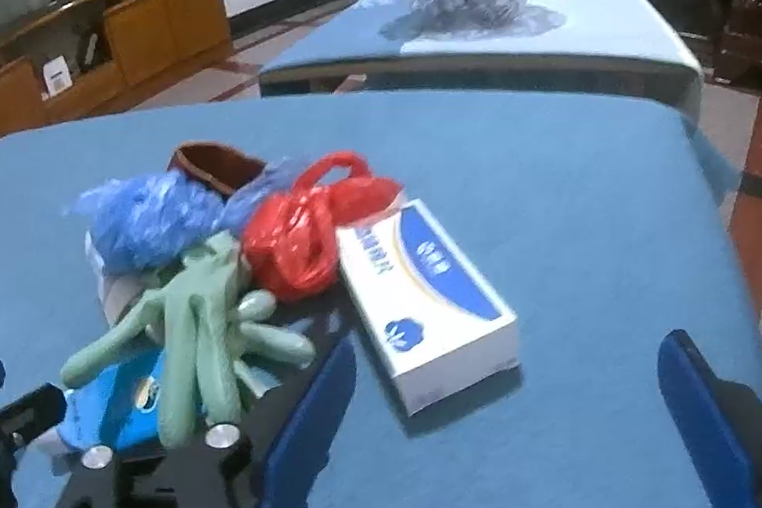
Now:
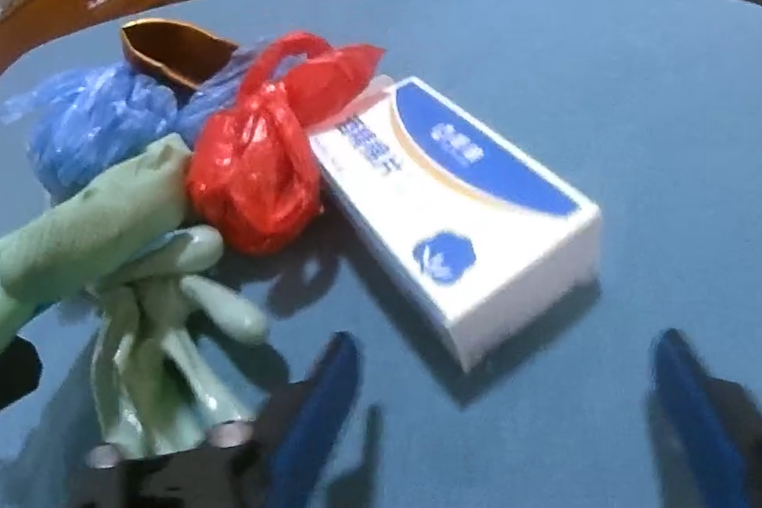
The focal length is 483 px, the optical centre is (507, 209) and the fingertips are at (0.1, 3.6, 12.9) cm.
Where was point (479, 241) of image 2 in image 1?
[428, 328]
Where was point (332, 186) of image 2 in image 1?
[343, 271]
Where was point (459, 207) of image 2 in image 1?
[422, 303]
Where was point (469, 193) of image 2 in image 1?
[430, 295]
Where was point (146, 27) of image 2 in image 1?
[198, 147]
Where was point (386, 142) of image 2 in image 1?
[386, 249]
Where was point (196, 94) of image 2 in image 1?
[234, 198]
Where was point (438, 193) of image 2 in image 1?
[410, 291]
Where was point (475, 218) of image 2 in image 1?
[429, 313]
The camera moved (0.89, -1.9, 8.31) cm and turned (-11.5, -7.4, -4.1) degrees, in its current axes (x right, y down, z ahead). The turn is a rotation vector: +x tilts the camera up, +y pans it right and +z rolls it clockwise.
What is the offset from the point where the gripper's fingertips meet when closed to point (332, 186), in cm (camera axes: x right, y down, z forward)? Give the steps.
Match in image 1: (343, 271)
Lens distortion: small
With the camera's turn undone = (343, 271) rotated by (11.5, 7.4, 4.1) degrees = (410, 164)
Shift in x = 410 - 332 = 78 px
Pixels from centre = 410 - 507 = -97 px
Depth = (focal length · move right - pixels from centre · move ahead) / shift = (483 · 0.89 - (-97) · 8.31) / 78 = (429.87 - (-806.07)) / 78 = 1235.94 / 78 = 15.8 cm
Right of the camera ≈ -6.0 cm
Down from the camera ≈ -0.8 cm
From the fingertips = (right, down, depth) - fingertips = (-6.0, -0.8, 15.8) - (0.1, 3.6, 12.9) = (-6.1, -4.4, 2.9) cm
Between the fingers? no
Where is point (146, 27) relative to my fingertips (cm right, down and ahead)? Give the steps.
Match in image 1: (198, 147)
Lens distortion: too large to triangulate
Depth ≈ 14.9 cm
Right of the camera ≈ -15.1 cm
Down from the camera ≈ -7.7 cm
From the fingertips = (right, down, depth) - fingertips = (-15.1, -7.7, 14.9) - (0.1, 3.6, 12.9) = (-15.2, -11.3, 2.0) cm
Between the fingers? no
